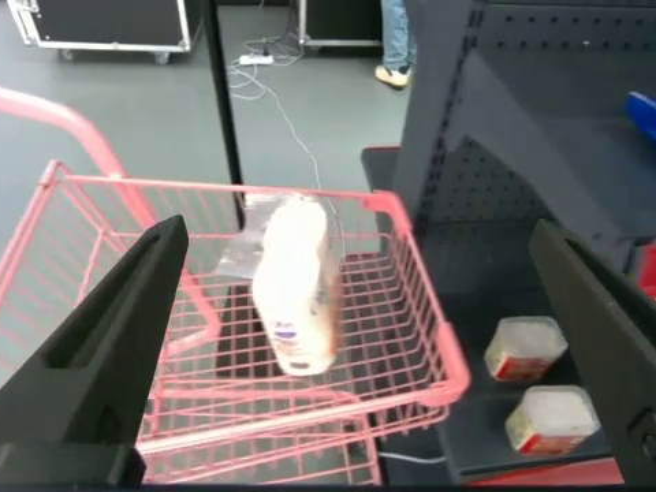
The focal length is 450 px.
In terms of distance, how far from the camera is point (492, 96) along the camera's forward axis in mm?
441

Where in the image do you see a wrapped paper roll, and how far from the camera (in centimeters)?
(299,295), 46.4 centimeters

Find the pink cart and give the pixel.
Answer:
(431, 340)

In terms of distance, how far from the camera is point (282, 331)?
1.605 feet

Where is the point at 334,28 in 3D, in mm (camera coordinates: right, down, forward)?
(30, -1132, 2337)

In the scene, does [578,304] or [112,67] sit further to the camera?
[112,67]

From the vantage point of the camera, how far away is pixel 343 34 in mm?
2364

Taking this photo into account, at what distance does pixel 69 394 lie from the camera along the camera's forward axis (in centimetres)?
7.3

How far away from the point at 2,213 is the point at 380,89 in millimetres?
1798

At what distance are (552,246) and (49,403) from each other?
0.369ft

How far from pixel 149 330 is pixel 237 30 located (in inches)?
119.15

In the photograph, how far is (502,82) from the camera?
427 mm

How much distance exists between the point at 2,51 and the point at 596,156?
3.056 m

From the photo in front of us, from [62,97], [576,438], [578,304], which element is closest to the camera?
[578,304]

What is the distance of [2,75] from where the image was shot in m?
2.272

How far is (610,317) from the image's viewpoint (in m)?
0.089

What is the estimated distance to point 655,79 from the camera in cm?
45.3

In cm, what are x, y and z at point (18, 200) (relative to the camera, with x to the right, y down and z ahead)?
(-117.4, -17.3, 168.7)

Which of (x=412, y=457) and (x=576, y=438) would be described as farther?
(x=412, y=457)
